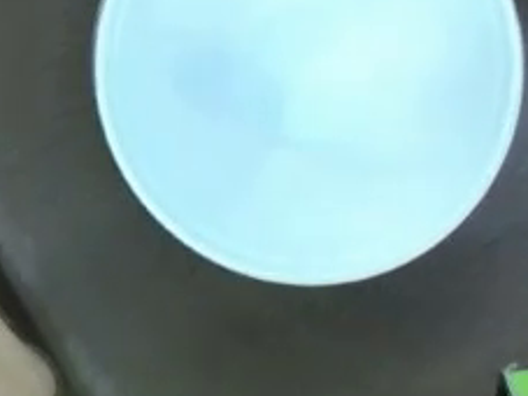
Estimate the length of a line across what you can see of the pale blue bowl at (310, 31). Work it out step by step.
Actual span ≈ 12.5 cm
Opposite edges: (96, 67), (522, 67)
Apparent span = 522 − 96 = 426 px
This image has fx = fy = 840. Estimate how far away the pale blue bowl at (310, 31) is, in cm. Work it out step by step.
Distance = focal length × actual span ÷ apparent span = 840 × 12.5 ÷ 426 = 24.6 cm
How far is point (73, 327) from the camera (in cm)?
28.1
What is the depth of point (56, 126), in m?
0.275
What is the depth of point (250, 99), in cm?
24.8
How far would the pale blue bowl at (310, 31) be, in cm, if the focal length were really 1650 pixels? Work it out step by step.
Distance = focal length × actual span ÷ apparent span = 1650 × 12.5 ÷ 426 = 48.4 cm
